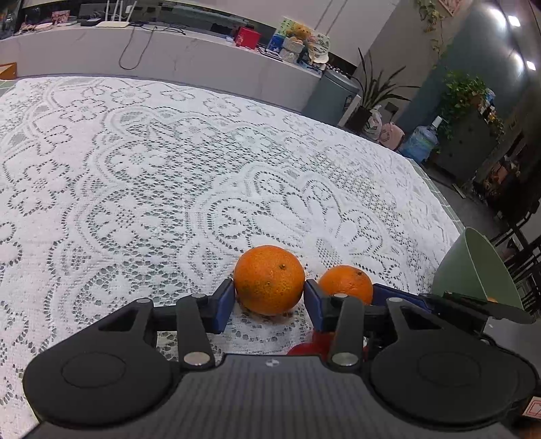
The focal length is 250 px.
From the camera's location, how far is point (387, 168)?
48.3cm

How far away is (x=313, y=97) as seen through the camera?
1494 millimetres

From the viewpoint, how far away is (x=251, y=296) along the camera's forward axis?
0.471ft

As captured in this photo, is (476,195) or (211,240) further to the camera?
(476,195)

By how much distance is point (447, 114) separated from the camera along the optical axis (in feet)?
6.534

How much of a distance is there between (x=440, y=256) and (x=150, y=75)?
1612 millimetres

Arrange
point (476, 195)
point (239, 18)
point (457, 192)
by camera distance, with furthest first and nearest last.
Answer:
point (476, 195)
point (457, 192)
point (239, 18)

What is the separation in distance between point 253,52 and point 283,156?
1.371 meters

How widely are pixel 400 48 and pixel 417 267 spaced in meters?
2.206

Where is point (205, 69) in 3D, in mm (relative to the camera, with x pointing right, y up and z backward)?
(-400, 940, -1270)

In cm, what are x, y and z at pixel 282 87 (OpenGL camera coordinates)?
(7.2, 91.2, -149.7)

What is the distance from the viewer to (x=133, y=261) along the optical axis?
0.152 m

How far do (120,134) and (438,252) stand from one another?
1.563 ft

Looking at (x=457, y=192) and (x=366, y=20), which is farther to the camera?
(x=457, y=192)

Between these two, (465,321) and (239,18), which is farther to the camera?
(239,18)

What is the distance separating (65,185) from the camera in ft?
0.518

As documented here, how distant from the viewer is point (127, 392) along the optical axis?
0.042 metres

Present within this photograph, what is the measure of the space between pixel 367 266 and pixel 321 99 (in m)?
1.485

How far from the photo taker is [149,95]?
0.296 metres

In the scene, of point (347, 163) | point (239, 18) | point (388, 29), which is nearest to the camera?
point (347, 163)

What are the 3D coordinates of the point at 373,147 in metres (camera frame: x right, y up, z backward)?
(0.235, 0.181, -0.532)

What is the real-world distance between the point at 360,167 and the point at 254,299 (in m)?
0.342

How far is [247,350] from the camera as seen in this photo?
147 mm
